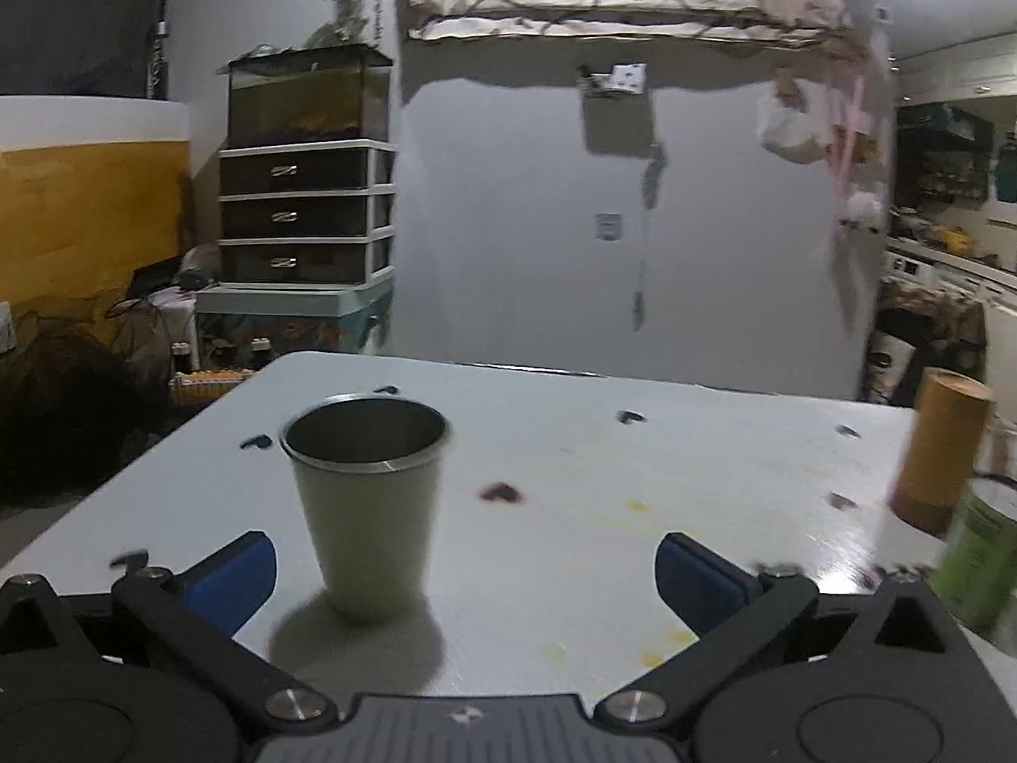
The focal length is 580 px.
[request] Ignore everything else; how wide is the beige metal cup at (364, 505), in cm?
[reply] ~6.6 cm.
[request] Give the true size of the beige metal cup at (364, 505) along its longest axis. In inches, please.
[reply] ~4.5 in.
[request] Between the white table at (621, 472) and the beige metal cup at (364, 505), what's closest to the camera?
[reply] The beige metal cup.
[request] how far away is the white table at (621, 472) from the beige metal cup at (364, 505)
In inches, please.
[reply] ~10.1 in.
